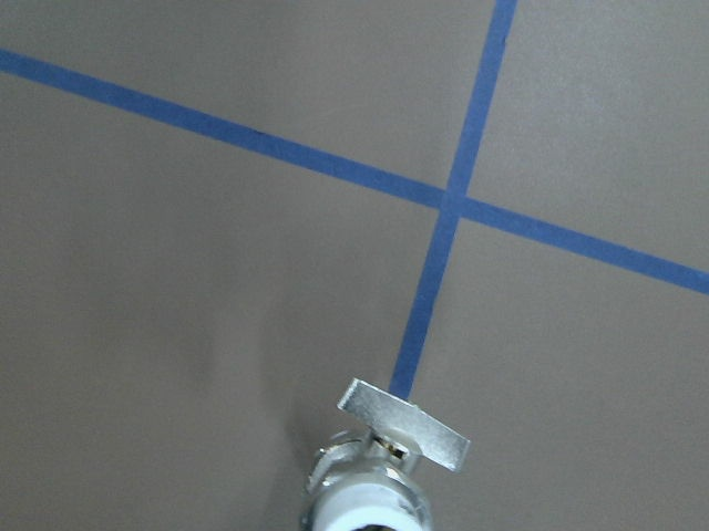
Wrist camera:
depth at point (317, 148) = 9 inches
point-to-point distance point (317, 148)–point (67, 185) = 5 inches
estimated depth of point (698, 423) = 9 inches
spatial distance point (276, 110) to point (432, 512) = 8 inches
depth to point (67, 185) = 9 inches
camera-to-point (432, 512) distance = 9 inches
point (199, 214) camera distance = 9 inches
